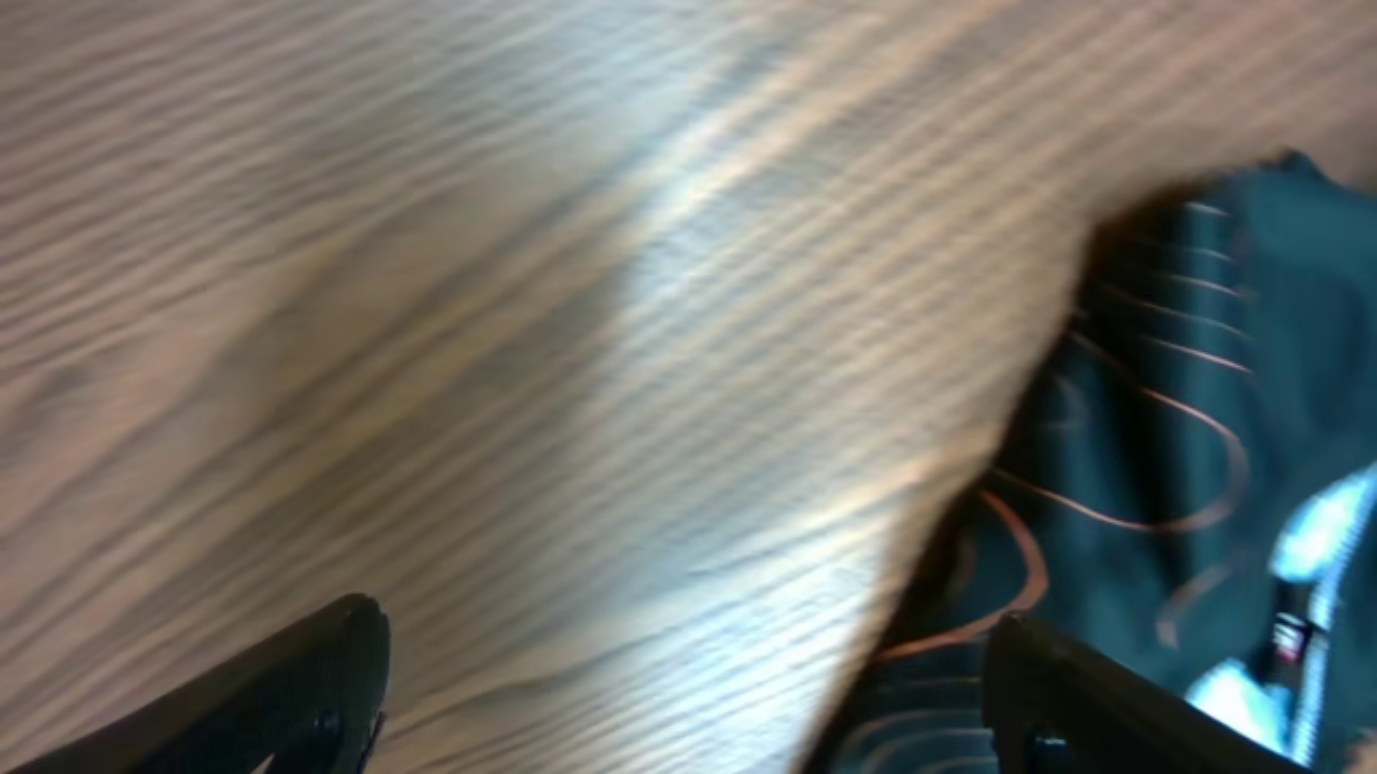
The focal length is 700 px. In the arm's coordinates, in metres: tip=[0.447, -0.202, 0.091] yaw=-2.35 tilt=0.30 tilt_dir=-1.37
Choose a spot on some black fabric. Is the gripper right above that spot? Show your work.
Black fabric: pixel (1197, 416)
Where the gripper would land: (626, 441)
Gap right in the image ≈ 0.140 m
Gap up in the image ≈ 0.010 m
Image right, in the arm's axes = (cos(yaw), sin(yaw)) = (cos(-2.35), sin(-2.35)) = (-0.703, -0.711)
Image up, in the arm's axes = (-sin(yaw), cos(yaw)) = (0.711, -0.703)
Move = gap right × image right + gap up × image up = 0.140 × (-0.703, -0.711) + 0.010 × (0.711, -0.703) = (-0.091, -0.107) m
New position = tip + move = (0.447, -0.202) + (-0.091, -0.107) = (0.356, -0.309) m
Length of the move = √((-0.091)² + (-0.107)²) = 0.140 m
Lined up (within 0.02 m)? 0.140 ≥ 0.02, so no
